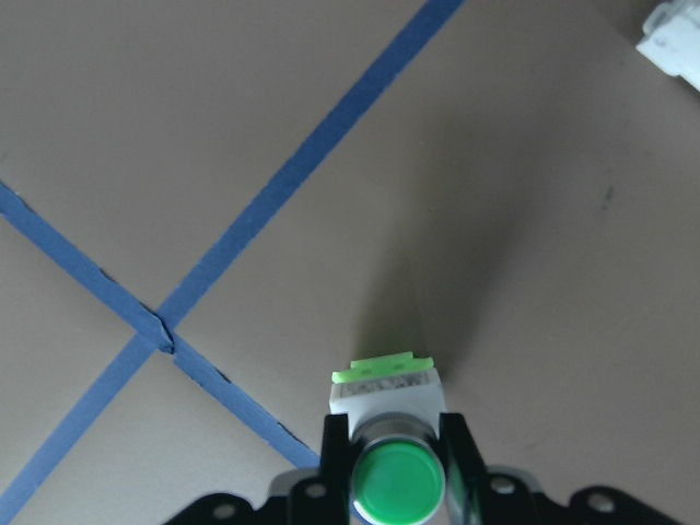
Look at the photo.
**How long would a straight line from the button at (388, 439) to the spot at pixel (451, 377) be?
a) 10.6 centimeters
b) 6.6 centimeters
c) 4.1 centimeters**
b

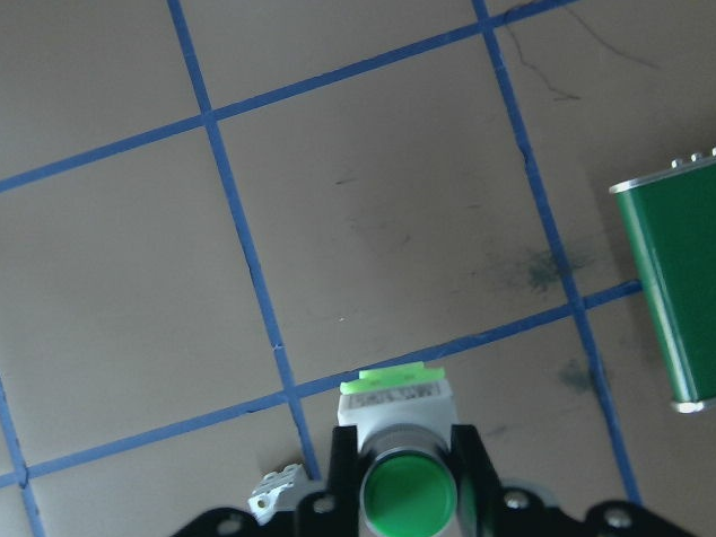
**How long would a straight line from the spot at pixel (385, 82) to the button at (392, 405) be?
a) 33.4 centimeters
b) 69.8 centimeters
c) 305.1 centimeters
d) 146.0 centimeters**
a

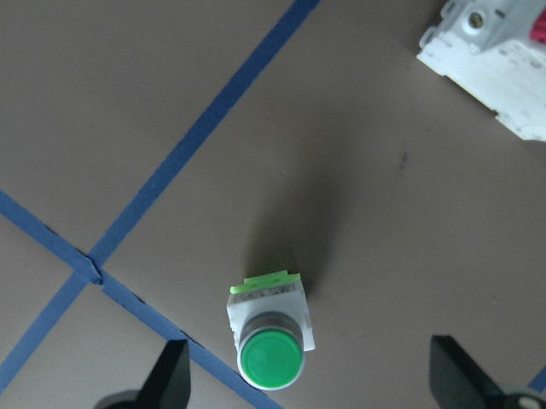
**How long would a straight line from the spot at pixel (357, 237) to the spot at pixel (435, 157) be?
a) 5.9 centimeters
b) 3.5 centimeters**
a

